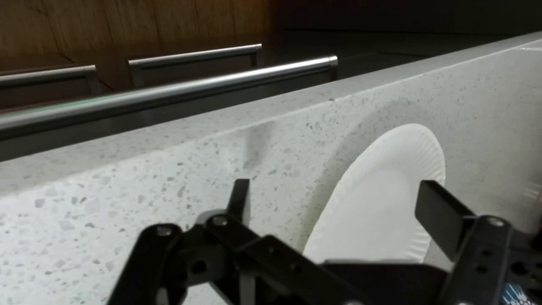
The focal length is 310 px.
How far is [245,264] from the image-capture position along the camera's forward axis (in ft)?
0.31

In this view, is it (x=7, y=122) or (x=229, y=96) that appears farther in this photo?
(x=229, y=96)

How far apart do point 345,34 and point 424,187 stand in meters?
0.72

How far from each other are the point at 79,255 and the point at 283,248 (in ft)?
0.30

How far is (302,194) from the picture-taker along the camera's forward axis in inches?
8.12

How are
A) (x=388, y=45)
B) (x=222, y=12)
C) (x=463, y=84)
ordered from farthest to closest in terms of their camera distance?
(x=222, y=12) > (x=388, y=45) > (x=463, y=84)

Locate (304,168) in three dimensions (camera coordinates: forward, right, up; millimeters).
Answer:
(200, 20, -9)

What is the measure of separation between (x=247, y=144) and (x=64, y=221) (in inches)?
3.40

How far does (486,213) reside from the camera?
522 mm

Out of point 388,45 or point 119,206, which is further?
point 388,45

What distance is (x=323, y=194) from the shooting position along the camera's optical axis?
0.22 m

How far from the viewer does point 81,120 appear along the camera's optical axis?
0.17 m

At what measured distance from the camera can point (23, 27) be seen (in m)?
0.76

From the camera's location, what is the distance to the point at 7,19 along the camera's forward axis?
0.73 metres

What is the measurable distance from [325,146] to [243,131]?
0.223 ft

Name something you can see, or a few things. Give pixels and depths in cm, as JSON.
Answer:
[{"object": "white plate", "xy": [372, 212], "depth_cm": 27.0}]

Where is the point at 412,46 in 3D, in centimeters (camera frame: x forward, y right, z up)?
(52.6, 23.5, 18.2)

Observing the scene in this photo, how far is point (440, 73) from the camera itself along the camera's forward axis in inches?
10.68
